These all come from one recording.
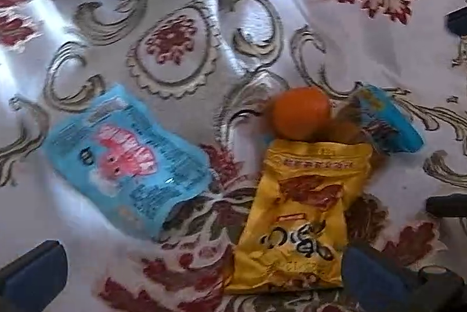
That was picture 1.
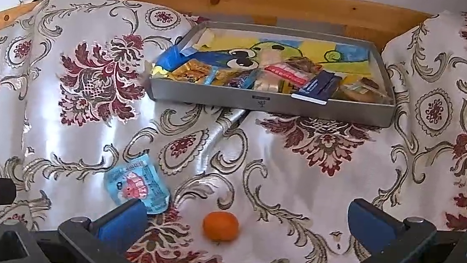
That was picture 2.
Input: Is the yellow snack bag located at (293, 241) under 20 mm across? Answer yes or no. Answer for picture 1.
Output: no
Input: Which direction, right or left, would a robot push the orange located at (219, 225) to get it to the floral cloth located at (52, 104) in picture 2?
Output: left
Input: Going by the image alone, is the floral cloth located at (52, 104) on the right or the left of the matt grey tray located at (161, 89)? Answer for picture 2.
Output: left
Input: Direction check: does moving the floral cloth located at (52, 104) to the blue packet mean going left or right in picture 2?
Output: right
